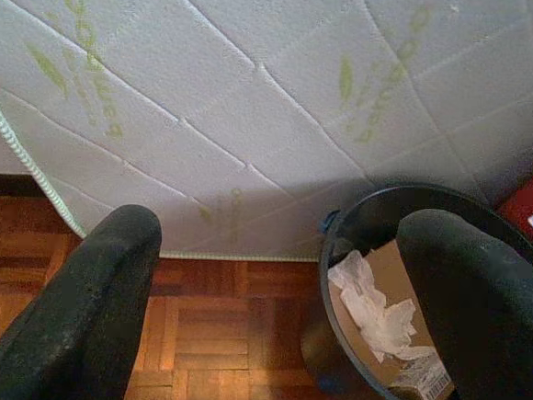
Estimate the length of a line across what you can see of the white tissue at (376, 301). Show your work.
Actual size ≈ 16.8 cm
Edge pixels: (349, 253), (410, 358)
Apparent size = √((410 - 349)² + (358 - 253)²) = 121 px
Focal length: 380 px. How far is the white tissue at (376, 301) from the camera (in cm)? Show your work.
Depth = focal length × actual size / apparent size = 380 × 16.8 / 121 = 52.8 cm
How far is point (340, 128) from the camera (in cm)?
42.2
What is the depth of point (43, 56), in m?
0.345
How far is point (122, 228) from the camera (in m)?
0.083
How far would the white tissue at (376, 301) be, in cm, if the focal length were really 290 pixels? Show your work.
Depth = focal length × actual size / apparent size = 290 × 16.8 / 121 = 40.3 cm
